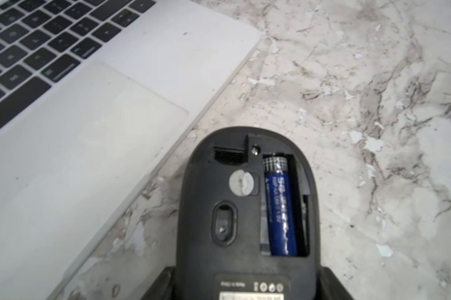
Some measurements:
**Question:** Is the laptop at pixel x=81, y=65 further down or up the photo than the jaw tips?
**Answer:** Up.

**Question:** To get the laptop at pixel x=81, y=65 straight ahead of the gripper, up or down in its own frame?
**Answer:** Up.

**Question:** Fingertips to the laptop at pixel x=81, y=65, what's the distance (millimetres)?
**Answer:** About 169 mm.

